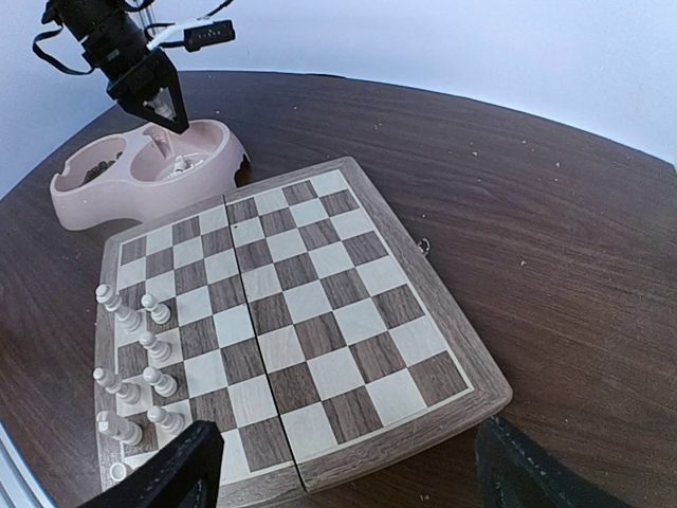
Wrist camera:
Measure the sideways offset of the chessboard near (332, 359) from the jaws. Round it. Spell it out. one centimetre to the left
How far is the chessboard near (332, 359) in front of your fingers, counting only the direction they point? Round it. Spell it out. twelve centimetres
